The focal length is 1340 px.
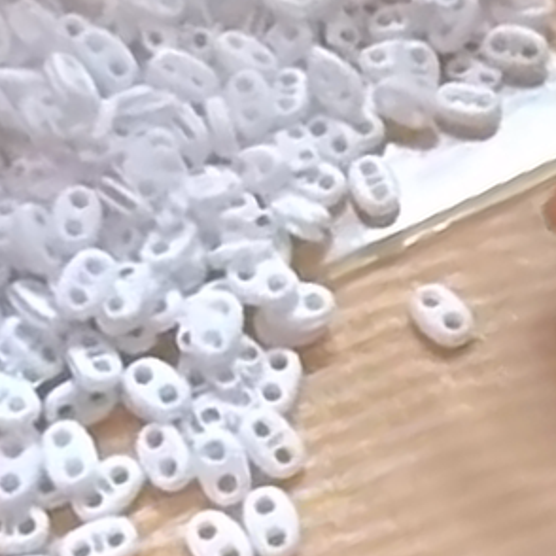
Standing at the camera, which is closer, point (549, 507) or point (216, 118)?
point (549, 507)

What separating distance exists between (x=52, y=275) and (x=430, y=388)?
12.0 centimetres

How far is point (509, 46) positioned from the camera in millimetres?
453

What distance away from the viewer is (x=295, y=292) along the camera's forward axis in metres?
0.41

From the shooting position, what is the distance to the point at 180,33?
17.36 inches

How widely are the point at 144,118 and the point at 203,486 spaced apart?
11.8 cm

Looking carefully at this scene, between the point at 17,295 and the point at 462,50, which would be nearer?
the point at 17,295

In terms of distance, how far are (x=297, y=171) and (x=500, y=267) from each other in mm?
72

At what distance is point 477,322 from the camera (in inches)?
16.33

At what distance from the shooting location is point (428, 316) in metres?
0.41

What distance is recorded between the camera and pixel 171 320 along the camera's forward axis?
0.41 metres

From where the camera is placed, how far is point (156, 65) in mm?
434

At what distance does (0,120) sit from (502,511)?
19.2 cm

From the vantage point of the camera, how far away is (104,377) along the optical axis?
403mm

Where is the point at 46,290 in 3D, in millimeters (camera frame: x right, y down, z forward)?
(-70, 4, 411)

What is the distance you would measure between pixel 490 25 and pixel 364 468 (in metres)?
0.16

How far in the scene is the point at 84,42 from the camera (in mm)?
431

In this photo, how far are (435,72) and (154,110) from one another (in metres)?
0.10

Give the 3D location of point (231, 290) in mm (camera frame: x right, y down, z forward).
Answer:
(-14, 4, 406)

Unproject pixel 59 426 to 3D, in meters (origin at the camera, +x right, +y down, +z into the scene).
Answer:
(-0.065, 0.044, 0.400)
